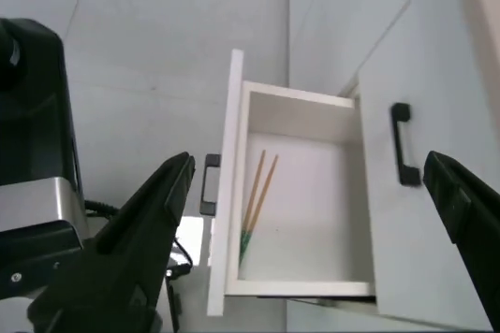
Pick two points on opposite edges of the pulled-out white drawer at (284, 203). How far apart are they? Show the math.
Physical size ≈ 32.2 cm
Edge pixels: (278, 87), (290, 296)
Size in the image = √((290 − 278)² + (296 − 87)²) = 209 px
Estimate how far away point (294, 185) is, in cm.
57.8
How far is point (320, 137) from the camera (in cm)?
60.8
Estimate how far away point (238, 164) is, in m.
0.41
